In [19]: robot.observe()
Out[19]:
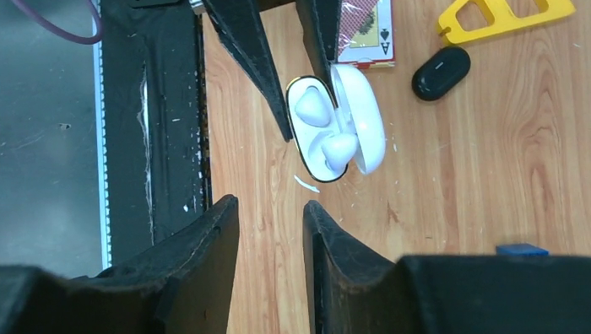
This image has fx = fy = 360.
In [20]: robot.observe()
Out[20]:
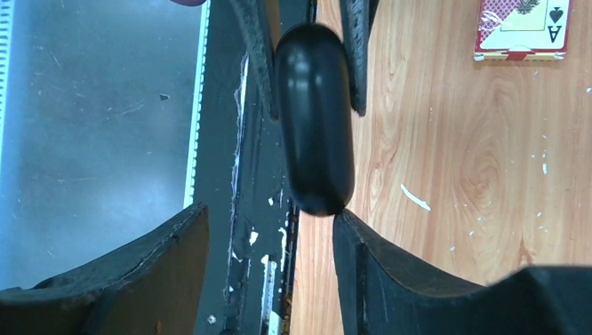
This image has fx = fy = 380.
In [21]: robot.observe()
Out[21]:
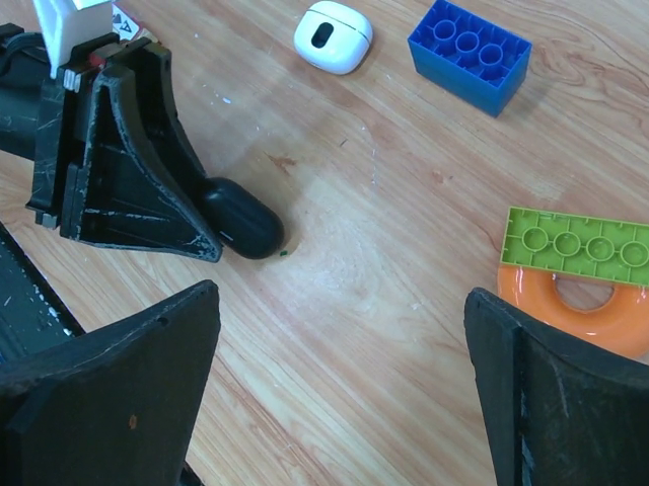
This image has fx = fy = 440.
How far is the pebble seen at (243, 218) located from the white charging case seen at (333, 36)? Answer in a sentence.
My estimate is 13.8 cm.
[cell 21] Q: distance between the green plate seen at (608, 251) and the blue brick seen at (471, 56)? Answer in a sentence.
My estimate is 13.2 cm.
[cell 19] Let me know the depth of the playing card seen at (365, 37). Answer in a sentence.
I'd estimate 38.8 cm.
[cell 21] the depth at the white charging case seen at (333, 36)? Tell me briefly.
About 29.4 cm from the camera.
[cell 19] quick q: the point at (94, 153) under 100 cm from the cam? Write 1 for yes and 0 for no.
1
